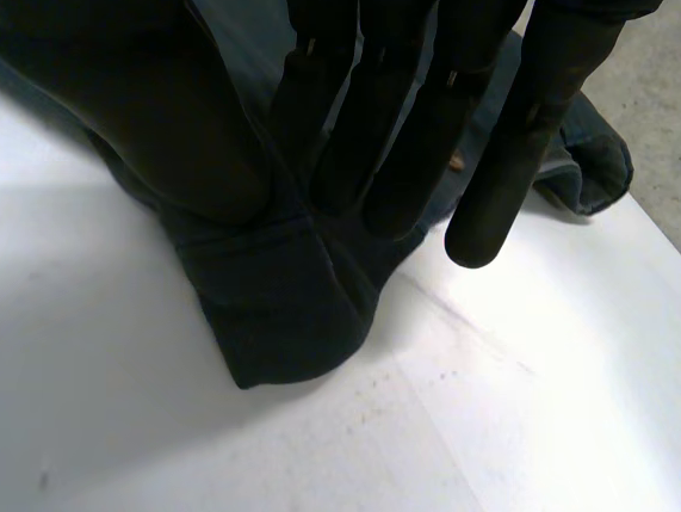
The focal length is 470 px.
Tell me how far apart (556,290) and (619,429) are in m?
0.075

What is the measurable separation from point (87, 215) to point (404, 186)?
8.3cm

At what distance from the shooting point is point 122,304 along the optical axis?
0.110 meters

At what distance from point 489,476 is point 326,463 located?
0.062 meters

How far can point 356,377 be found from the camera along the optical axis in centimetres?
14.0

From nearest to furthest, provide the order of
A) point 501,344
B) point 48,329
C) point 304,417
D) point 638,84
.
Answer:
1. point 48,329
2. point 304,417
3. point 501,344
4. point 638,84

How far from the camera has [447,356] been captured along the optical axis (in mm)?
172

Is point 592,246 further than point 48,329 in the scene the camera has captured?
Yes

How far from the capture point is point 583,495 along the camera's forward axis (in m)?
0.172

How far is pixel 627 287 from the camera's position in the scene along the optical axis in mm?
340

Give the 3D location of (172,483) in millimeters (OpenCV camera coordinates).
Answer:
(-34, 46, 94)

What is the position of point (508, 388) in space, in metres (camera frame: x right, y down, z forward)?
(0.065, 0.051, 0.182)

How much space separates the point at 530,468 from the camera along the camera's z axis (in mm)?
163

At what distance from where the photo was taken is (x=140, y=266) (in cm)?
11.8

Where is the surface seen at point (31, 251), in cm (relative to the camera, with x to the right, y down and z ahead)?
(-7.0, -0.1, 10.5)

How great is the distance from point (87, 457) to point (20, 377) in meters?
0.020

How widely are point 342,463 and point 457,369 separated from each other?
0.066 meters

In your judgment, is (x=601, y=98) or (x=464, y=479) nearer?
(x=464, y=479)

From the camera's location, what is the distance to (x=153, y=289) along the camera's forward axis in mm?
117

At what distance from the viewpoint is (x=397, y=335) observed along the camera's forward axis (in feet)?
0.531

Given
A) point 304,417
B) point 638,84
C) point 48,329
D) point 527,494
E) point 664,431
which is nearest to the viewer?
point 48,329

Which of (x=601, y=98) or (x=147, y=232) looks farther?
(x=601, y=98)
